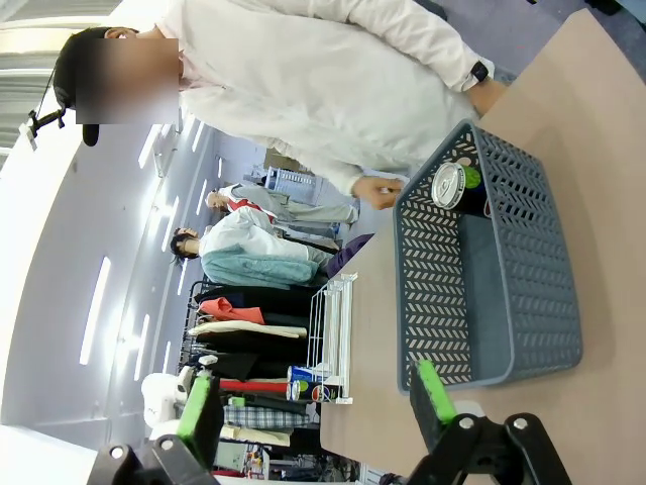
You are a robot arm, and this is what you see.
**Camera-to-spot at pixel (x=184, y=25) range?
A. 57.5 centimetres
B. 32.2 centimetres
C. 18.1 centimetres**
A.

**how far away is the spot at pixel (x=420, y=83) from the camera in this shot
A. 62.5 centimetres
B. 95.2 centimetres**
A.

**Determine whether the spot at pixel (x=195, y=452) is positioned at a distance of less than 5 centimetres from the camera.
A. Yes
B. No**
B.

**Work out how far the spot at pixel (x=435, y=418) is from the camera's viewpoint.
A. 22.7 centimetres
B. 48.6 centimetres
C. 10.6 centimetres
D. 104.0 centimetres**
C.

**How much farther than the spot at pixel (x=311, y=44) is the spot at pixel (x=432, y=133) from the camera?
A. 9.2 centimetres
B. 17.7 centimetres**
A.

